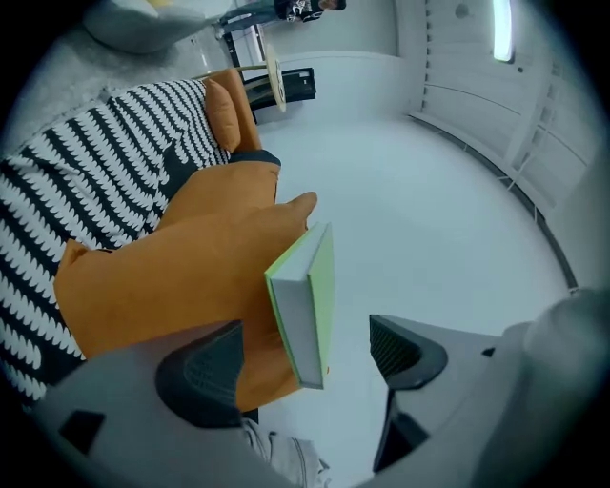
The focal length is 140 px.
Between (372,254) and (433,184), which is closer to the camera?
(372,254)

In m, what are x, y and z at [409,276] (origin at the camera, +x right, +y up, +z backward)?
(0.340, -0.105, -0.412)

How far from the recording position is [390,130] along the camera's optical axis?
4.140 ft

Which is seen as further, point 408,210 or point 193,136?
point 408,210

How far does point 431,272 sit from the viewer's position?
405 millimetres

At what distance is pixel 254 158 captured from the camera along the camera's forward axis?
27.14 inches

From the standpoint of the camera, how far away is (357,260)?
475 millimetres

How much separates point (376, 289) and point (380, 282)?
26 mm

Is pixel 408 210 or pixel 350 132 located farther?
pixel 350 132

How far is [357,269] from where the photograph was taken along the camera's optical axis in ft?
1.502

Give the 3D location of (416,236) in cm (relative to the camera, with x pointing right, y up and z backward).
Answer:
(43.1, 3.3, -48.7)

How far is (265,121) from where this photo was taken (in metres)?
1.760

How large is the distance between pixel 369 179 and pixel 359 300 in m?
0.657

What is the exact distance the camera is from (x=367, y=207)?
0.612 meters

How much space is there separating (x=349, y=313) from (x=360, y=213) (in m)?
0.406

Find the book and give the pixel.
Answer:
(306,299)

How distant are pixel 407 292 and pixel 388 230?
248 millimetres

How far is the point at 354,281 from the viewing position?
43.8cm
